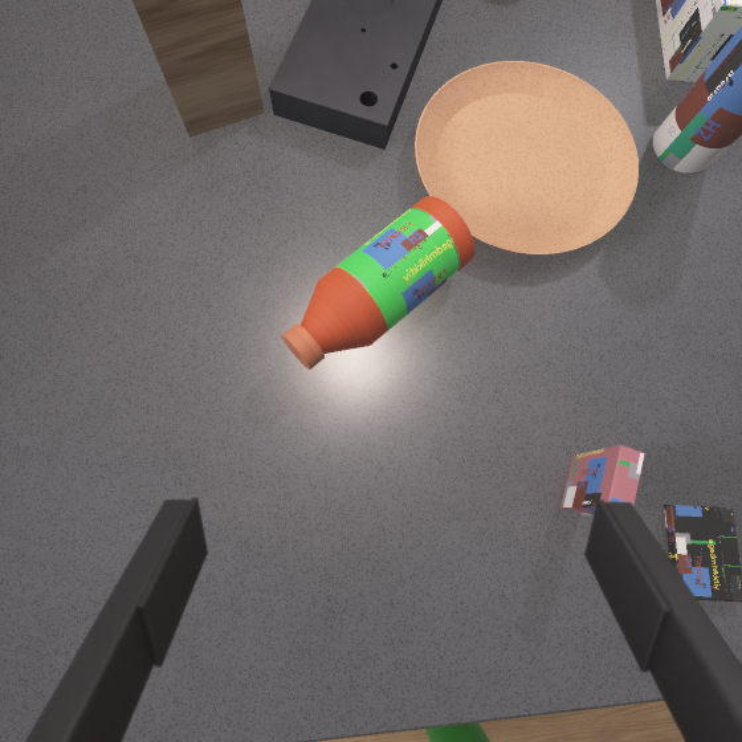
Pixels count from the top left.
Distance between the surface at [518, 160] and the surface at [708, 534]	31.4 centimetres
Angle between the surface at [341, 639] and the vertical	90°
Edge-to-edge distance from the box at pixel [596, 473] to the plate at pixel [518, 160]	14.9 centimetres
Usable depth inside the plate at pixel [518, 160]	1.5 centimetres
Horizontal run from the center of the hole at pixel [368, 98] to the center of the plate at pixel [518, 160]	13.3 centimetres
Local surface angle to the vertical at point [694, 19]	0°
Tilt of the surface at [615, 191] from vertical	53°
